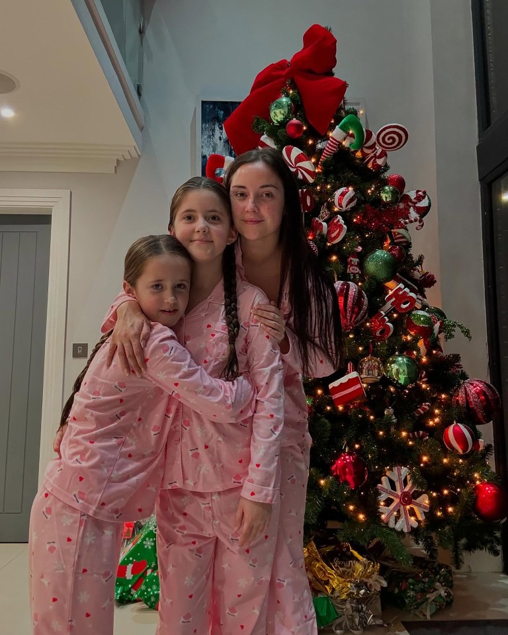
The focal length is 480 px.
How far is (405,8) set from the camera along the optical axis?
10.1 ft

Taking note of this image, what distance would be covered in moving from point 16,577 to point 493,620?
2123mm

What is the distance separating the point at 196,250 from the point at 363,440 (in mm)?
1102

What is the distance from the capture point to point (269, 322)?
1125 mm

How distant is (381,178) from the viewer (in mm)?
2107

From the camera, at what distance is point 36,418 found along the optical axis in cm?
296

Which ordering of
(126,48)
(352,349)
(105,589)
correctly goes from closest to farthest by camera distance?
(105,589)
(352,349)
(126,48)

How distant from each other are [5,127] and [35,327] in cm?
117

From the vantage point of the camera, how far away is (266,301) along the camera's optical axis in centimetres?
119

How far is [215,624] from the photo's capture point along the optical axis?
3.62 feet

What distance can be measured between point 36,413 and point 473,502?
246 centimetres

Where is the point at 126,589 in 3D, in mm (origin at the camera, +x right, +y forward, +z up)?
(-546, 2047, -1162)

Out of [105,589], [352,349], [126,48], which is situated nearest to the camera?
[105,589]

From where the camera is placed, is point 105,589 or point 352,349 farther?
point 352,349

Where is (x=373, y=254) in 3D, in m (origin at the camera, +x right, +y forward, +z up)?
(0.47, 1.90, 0.25)

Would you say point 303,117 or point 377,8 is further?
point 377,8

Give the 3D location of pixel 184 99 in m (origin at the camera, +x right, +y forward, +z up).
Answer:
(-0.43, 3.01, 1.37)

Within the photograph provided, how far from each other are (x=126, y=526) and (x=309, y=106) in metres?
2.11

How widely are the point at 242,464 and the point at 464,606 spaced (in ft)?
5.11

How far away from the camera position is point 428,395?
197 cm

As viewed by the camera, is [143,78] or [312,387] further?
[143,78]

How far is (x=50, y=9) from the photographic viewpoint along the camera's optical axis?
180cm

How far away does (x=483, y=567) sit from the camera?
2.43m
